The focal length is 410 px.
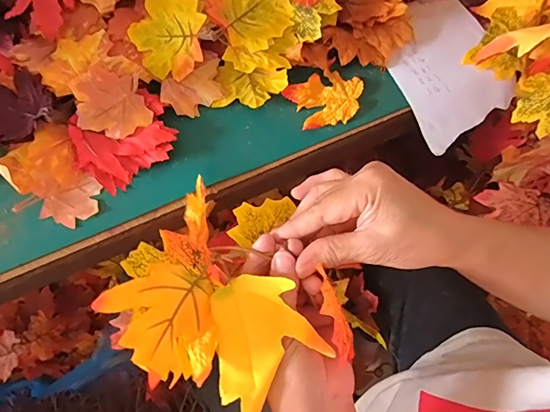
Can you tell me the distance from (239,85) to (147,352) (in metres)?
0.33

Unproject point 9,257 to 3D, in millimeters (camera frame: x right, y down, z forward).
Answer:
(-261, 50, 400)

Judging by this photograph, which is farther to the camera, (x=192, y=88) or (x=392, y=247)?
(x=192, y=88)

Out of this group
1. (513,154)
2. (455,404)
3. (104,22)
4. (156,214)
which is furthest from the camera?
(513,154)

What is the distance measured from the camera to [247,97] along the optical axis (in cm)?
46.2

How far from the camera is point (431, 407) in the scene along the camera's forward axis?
353 millimetres

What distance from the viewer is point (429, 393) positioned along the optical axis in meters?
0.36

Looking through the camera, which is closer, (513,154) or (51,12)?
(51,12)

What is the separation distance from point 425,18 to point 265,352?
0.46 meters

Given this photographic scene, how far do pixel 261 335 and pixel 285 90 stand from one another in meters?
0.29

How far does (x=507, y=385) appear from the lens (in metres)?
0.32

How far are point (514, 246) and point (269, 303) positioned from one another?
17.8cm

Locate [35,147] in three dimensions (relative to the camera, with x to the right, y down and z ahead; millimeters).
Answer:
(-241, -59, 411)

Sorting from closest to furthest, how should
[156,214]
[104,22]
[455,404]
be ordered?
1. [455,404]
2. [156,214]
3. [104,22]

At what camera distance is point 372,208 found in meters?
0.27

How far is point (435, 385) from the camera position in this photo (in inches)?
14.36

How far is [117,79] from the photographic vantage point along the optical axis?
1.431 feet

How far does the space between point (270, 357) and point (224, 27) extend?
35.1cm

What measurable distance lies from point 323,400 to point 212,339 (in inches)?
3.30

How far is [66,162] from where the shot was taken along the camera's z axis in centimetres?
42.2

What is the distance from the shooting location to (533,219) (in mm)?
440

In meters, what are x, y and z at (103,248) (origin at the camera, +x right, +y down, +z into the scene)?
(-0.177, 0.044, 0.422)
